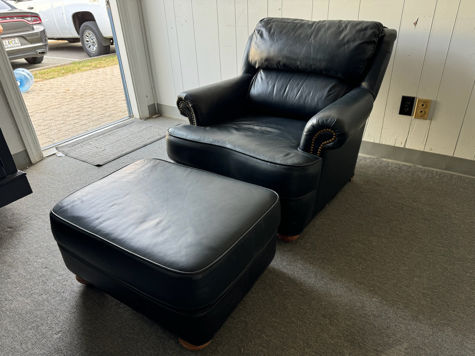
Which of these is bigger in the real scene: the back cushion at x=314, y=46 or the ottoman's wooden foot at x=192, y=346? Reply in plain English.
In actual size, the bigger of the ottoman's wooden foot at x=192, y=346 and the back cushion at x=314, y=46 is the back cushion.

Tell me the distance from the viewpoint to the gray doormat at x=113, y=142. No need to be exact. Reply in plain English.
Measured from the camera, the gray doormat at x=113, y=142 is 2.7 metres away.

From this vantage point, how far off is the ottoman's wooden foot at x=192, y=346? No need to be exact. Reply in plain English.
The z-distance from the camera to the ottoman's wooden foot at x=192, y=346 is 1.4 metres.

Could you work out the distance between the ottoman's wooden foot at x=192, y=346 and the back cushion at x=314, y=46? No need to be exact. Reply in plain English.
The back cushion at x=314, y=46 lies at a distance from the ottoman's wooden foot at x=192, y=346 of about 1.3 metres.

